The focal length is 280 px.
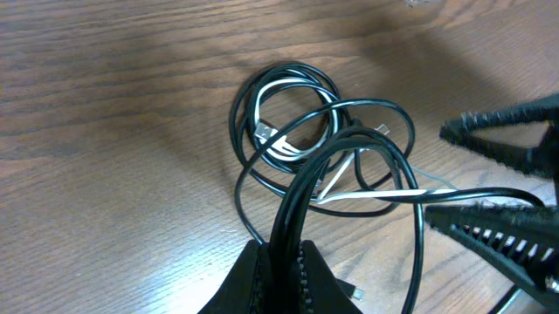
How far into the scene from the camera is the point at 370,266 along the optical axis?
10.82 inches

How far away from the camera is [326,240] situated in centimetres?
26.3

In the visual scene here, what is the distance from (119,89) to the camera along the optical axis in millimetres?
223

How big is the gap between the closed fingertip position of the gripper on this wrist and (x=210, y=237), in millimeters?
150

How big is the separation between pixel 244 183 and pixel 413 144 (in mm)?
189

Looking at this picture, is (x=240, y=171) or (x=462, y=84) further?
(x=462, y=84)

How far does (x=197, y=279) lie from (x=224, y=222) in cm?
4.8

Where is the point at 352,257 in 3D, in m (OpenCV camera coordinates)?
(0.067, 0.096, 0.270)

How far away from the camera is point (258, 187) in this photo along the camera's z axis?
249 millimetres

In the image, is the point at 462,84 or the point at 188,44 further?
the point at 462,84

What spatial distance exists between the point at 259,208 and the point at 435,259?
0.664 ft

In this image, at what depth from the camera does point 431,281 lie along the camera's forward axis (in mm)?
296

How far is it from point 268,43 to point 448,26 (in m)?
0.246

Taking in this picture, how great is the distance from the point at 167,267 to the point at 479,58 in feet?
1.427

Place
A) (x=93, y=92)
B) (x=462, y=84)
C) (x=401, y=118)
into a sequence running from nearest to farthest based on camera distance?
(x=93, y=92) < (x=401, y=118) < (x=462, y=84)

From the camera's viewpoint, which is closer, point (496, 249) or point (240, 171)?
point (496, 249)

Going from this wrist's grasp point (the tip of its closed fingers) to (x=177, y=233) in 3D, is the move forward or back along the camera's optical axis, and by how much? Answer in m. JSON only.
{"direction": "forward", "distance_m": 0.128}

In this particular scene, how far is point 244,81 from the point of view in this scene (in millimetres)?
258

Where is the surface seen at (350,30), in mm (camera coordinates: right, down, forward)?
(74, -138, 305)

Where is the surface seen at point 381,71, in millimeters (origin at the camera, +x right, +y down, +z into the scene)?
(109, -94, 311)

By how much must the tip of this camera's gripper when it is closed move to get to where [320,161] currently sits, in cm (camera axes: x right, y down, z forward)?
(1.4, -3.2, 0.0)

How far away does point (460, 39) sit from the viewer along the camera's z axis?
14.17 inches

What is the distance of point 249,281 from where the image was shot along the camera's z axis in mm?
67

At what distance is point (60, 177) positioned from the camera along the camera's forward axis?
203 mm

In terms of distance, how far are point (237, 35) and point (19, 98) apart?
0.570 ft

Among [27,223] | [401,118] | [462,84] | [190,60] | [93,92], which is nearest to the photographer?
[27,223]

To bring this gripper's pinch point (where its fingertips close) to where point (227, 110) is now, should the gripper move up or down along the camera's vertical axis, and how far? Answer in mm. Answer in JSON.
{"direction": "up", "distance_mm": 75}
